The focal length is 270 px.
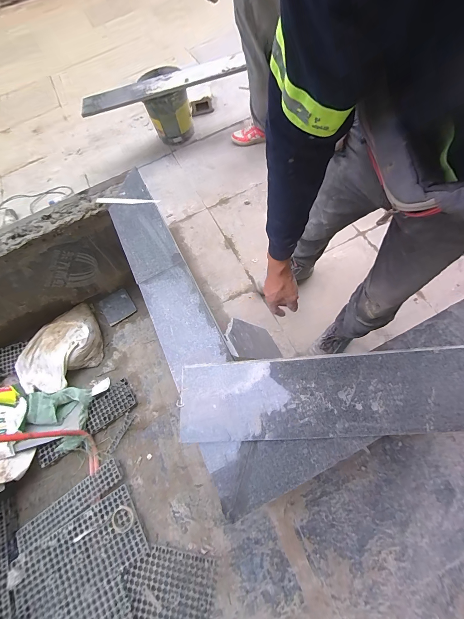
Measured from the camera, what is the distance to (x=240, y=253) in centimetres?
144.2

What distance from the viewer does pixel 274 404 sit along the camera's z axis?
2.219ft

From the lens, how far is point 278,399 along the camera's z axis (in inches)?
26.73

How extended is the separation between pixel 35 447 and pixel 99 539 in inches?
20.43

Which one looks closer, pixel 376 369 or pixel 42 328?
pixel 376 369

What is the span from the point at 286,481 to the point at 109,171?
224.5 centimetres

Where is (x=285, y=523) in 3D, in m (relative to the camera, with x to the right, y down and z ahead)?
(0.218, 0.874, 1.094)

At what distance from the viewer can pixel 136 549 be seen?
42.38 inches

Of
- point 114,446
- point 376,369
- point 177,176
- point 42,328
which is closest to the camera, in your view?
point 376,369

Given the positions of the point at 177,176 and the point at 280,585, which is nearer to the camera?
the point at 280,585

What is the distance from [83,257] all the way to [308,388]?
1239mm

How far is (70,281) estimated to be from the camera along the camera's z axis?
1.418 metres

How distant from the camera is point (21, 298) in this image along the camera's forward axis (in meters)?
1.365

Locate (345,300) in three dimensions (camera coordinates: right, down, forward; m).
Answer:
(0.518, -0.040, 1.225)

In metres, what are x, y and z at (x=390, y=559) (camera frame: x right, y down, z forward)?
(0.590, 0.931, 0.996)

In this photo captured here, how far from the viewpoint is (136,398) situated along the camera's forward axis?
1.362m

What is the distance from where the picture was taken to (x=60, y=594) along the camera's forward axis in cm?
101.2

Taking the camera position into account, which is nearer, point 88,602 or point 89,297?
point 88,602

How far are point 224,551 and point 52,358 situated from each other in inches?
47.49

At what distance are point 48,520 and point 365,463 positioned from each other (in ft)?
4.548

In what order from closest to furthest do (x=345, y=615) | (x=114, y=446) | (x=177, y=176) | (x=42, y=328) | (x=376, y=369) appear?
(x=376, y=369)
(x=345, y=615)
(x=114, y=446)
(x=42, y=328)
(x=177, y=176)

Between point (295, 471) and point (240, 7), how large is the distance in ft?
5.897

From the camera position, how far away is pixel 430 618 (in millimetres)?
938
